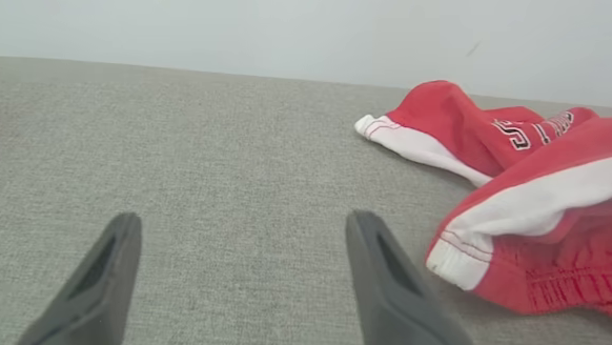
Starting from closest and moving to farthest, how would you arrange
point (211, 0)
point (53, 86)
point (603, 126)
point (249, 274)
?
1. point (249, 274)
2. point (603, 126)
3. point (53, 86)
4. point (211, 0)

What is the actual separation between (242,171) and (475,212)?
135mm

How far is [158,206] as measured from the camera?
0.863 ft

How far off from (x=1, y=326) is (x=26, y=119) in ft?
0.607

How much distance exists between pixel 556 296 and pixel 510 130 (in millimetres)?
109

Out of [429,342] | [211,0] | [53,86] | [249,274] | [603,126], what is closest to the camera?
[429,342]

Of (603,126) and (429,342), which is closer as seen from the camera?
(429,342)

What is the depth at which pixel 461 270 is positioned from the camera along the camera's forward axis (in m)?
0.211

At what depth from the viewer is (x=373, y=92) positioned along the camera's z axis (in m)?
0.460

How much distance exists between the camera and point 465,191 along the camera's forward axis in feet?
1.019

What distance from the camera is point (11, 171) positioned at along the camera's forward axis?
274mm

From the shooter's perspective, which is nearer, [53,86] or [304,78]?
[53,86]

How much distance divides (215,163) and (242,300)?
4.24 inches

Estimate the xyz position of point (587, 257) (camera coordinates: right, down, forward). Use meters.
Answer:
(0.124, 0.038, 0.239)

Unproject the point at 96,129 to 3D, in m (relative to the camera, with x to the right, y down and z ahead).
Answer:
(-0.138, -0.029, 0.326)

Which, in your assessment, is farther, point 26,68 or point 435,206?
point 26,68

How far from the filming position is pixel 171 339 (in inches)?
7.77

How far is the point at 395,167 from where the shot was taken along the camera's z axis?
32.3 centimetres

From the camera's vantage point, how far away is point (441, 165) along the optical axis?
12.44 inches

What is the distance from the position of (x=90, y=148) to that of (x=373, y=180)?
0.566ft

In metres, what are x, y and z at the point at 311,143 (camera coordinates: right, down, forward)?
(0.003, -0.018, 0.341)

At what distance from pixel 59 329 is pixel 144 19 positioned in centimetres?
56.5

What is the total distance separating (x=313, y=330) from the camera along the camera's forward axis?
21.0 cm
